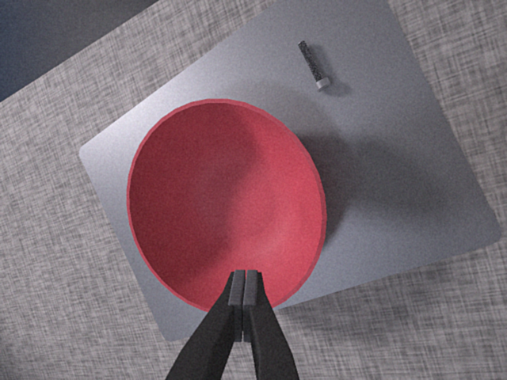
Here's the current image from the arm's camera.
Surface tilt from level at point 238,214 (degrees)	0
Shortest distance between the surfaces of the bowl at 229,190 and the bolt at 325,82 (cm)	4
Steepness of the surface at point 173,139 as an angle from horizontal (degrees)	60
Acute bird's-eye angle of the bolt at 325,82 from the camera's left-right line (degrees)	62
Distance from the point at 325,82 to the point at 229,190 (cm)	12
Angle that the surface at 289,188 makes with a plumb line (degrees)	53
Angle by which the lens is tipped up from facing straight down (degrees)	22
